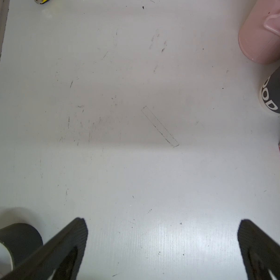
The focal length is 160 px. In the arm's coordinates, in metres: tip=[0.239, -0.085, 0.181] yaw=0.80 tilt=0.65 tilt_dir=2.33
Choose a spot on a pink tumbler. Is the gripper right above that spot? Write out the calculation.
Pink tumbler: at (261, 41)
Spot straight below the gripper: (159, 190)
Gap right in the picture ≈ 0.166 m
Gap up in the picture ≈ 0.224 m
Picture right, in the arm's axes = (cos(yaw), sin(yaw)) = (cos(0.80), sin(0.80)) = (0.697, 0.717)
Picture up, in the arm's axes = (-sin(yaw), cos(yaw)) = (-0.717, 0.697)
Move = gap right * picture right + gap up * picture up = 0.166 * (0.697, 0.717) + 0.224 * (-0.717, 0.697) = (-0.045, 0.275) m
Target = tip + move = (0.239, -0.085) + (-0.045, 0.275) = (0.194, 0.190) m
Length of the move = sqrt((-0.045)^2 + 0.275^2) = 0.279 m
Lined up (within 0.02 m)? 0.279 >= 0.02, so no
